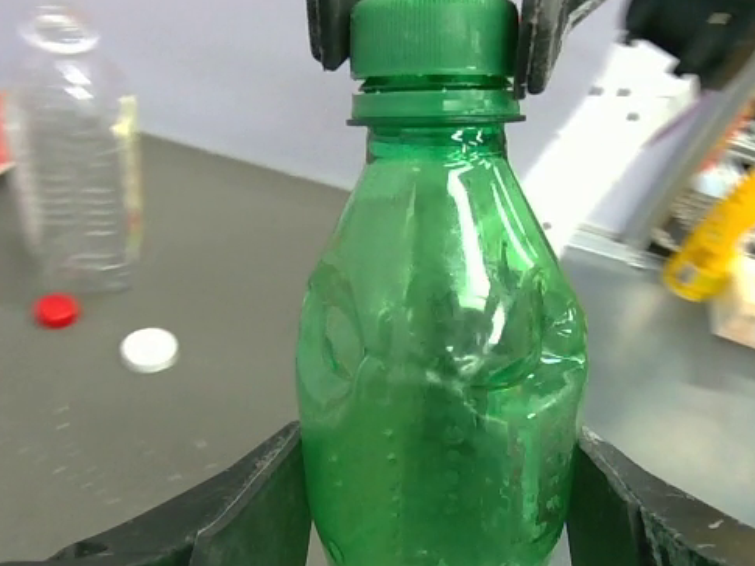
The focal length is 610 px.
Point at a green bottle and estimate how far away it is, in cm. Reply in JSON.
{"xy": [435, 451], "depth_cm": 10.9}
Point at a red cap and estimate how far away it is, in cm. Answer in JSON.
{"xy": [55, 310], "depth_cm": 51.4}
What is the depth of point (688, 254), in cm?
78.4
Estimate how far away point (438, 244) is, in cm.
10.6
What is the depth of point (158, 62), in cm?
70.3
